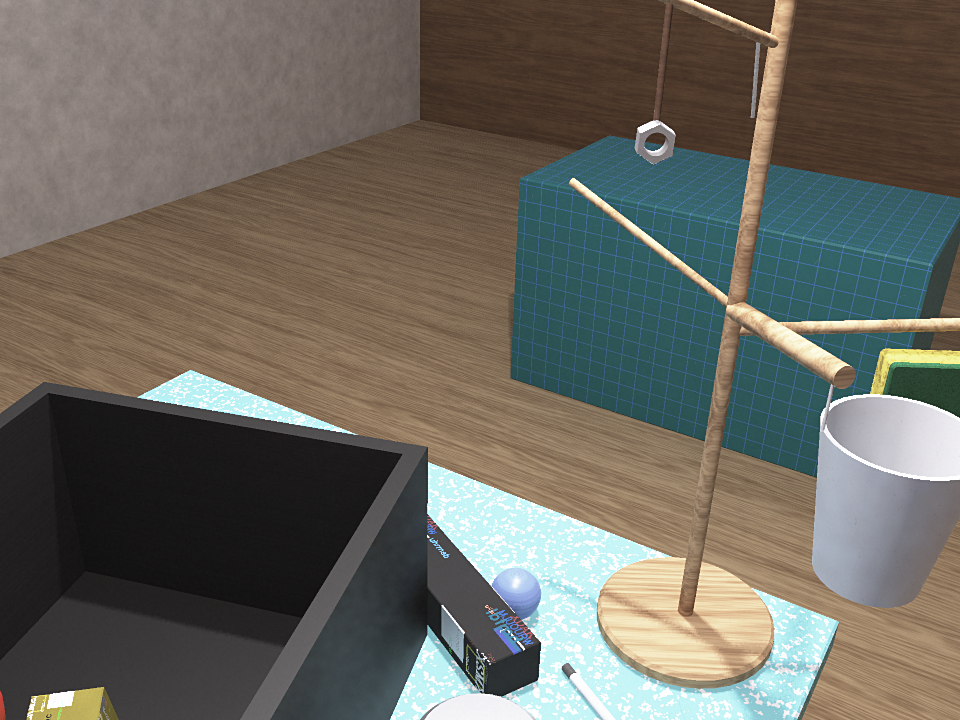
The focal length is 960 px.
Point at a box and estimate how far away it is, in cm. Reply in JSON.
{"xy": [477, 622], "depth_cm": 69.5}
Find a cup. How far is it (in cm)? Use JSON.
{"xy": [880, 507], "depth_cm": 52.6}
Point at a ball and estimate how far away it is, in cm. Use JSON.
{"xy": [518, 590], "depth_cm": 73.0}
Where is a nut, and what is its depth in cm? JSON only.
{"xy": [664, 150], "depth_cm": 51.6}
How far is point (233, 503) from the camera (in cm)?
70.7
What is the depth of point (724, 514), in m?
1.950
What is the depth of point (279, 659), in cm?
48.1
